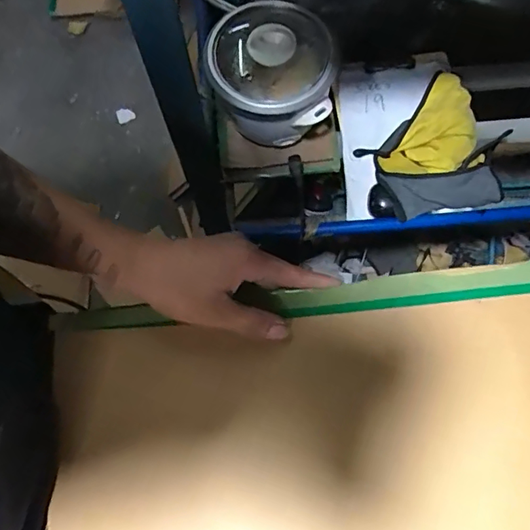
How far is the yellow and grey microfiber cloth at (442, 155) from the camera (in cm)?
82.3
